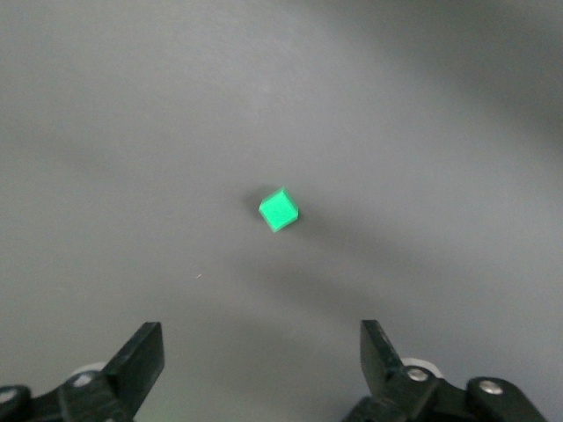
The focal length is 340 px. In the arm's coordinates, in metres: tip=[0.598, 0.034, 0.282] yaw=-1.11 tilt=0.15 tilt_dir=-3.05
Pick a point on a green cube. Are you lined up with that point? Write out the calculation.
Green cube: at (278, 208)
Going straight down, the gripper lands at: (287, 214)
Gap right in the picture ≈ -0.012 m
Gap up in the picture ≈ 0.008 m
Picture right, in the arm's axes = (cos(yaw), sin(yaw)) = (cos(-1.11), sin(-1.11)) = (0.445, -0.896)
Picture up, in the arm's axes = (-sin(yaw), cos(yaw)) = (0.896, 0.445)
Move = gap right * picture right + gap up * picture up = -0.012 * (0.445, -0.896) + 0.008 * (0.896, 0.445) = (0.002, 0.014) m
Goal = tip + move = (0.598, 0.034) + (0.002, 0.014) = (0.600, 0.048) m
Length of the move = sqrt(0.002^2 + 0.014^2) = 0.014 m
Lined up (within 0.02 m)? 0.014 < 0.02, so yes
